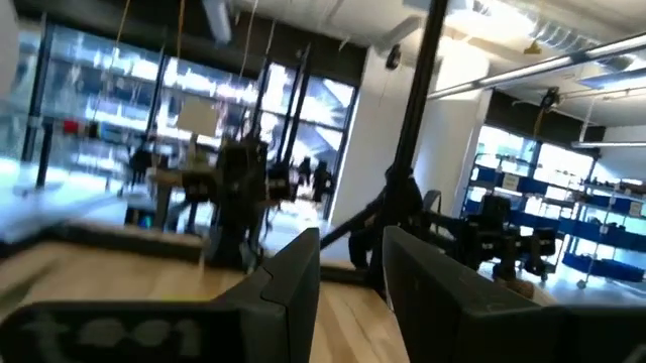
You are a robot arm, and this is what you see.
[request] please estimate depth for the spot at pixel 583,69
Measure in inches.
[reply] 147.4 in
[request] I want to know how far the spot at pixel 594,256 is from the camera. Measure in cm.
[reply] 401.0 cm
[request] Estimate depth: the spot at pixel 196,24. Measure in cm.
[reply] 419.1 cm
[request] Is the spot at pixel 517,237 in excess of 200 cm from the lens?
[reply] No
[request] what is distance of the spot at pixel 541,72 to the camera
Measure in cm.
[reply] 373.6 cm
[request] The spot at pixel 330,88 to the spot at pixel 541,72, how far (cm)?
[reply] 253.3 cm
